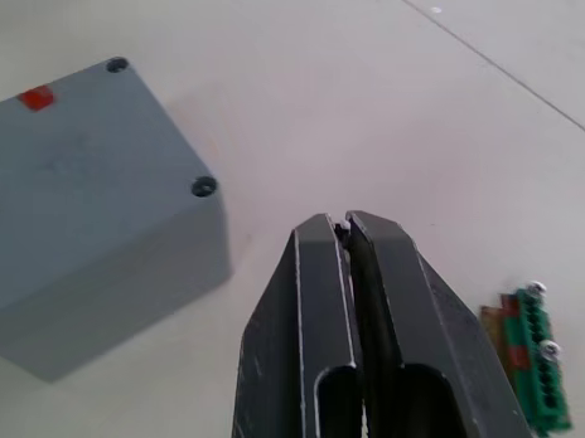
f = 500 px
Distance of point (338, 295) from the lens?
6.9 cm from the camera.
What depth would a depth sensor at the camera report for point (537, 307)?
About 17.1 cm from the camera.
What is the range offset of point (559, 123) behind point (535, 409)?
I'd say 8.4 cm.
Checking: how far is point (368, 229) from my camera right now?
I'd estimate 8.1 cm.
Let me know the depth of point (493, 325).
It's 17.7 cm away.
